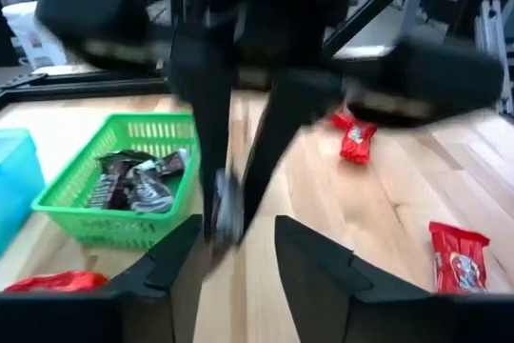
Question: In the direction the gripper is pointing, how far off is the red wrapper at (460, 243) in centimeters? Digits only.
Answer: 9.7

Question: In the direction the gripper is pointing, how far off is the green basket at (150, 132) in centimeters? Digits only.
Answer: 23.8

Question: How far laterally do the gripper fingers have to travel to be aligned with the green basket at (150, 132) in centimeters?
Answer: left by 7.9

Question: The red wrapper at (460, 243): left or right of the hand?
Answer: right

